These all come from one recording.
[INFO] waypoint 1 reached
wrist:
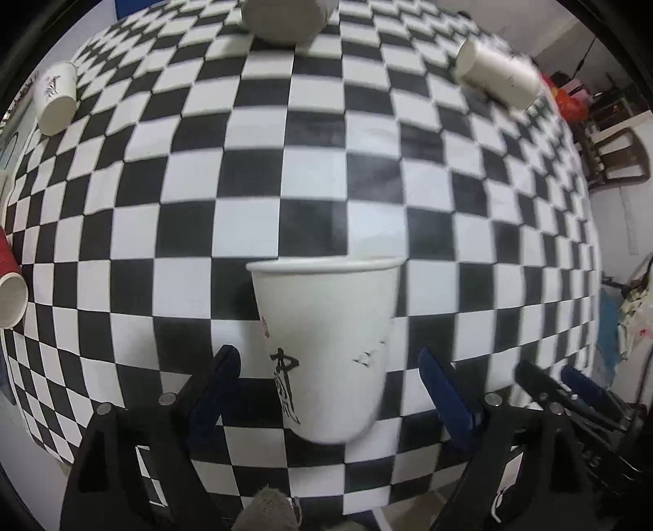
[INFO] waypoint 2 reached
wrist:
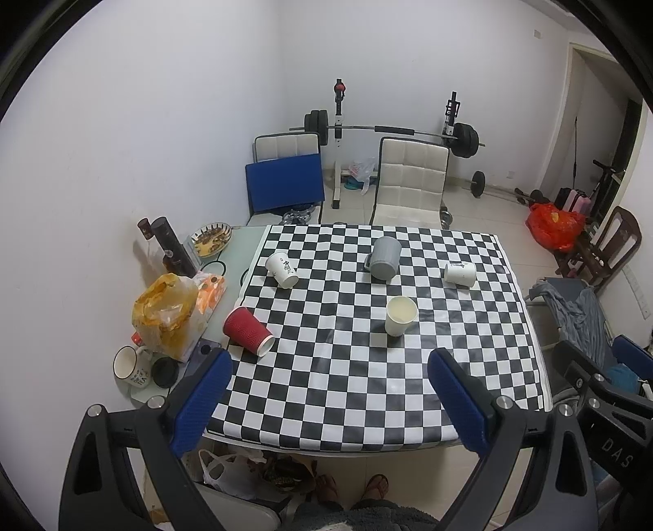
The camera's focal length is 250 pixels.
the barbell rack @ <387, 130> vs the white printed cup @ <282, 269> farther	barbell rack
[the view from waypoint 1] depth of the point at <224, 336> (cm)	14
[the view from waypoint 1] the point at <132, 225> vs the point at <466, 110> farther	point at <466, 110>
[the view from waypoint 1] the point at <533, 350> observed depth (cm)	18
